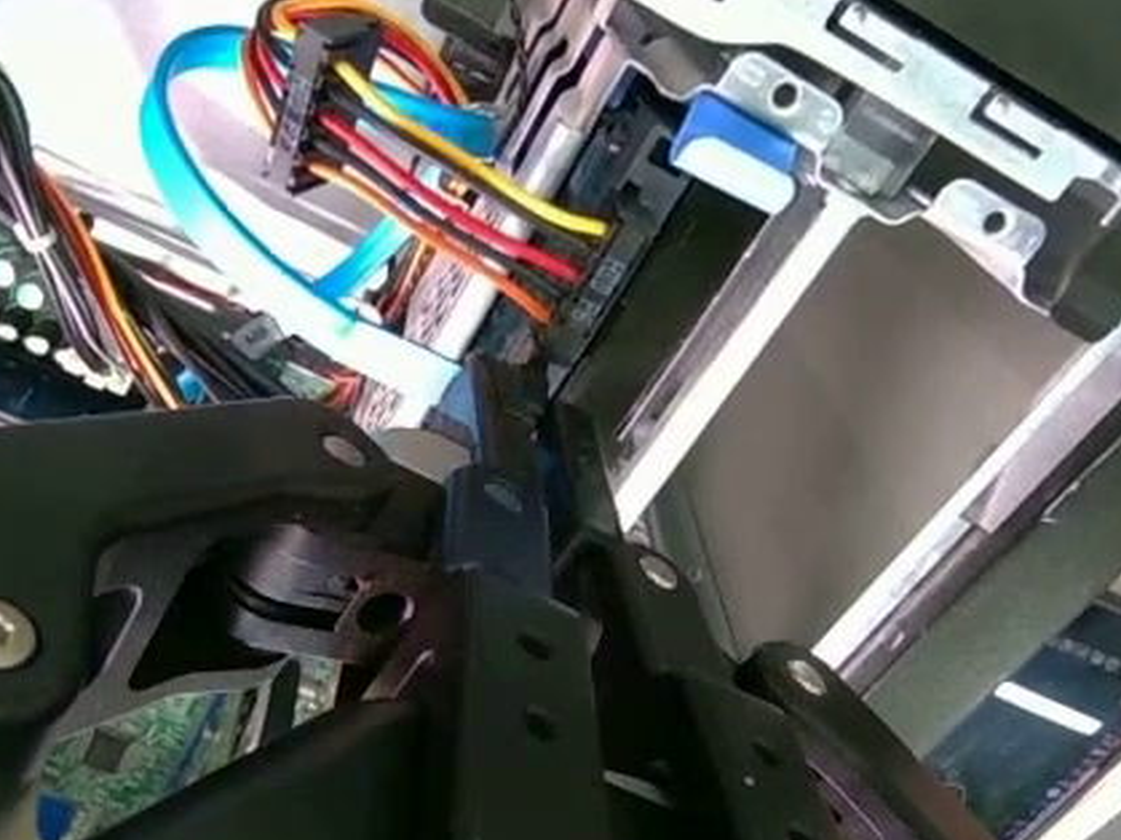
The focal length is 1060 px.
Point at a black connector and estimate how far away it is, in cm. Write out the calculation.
Pixel: (330, 41)
Endpoints: (281, 186), (350, 15)
Apparent size = √((350 - 281)² + (186 - 15)²) = 184 px
True size ≈ 2.5 cm
Depth = focal length · true size / apparent size = 1060 · 2.5 / 184 = 14.4 cm
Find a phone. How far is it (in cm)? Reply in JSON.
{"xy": [1116, 672], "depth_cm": 38.1}
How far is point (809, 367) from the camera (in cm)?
26.7
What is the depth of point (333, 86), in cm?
14.6
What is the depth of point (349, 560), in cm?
11.0
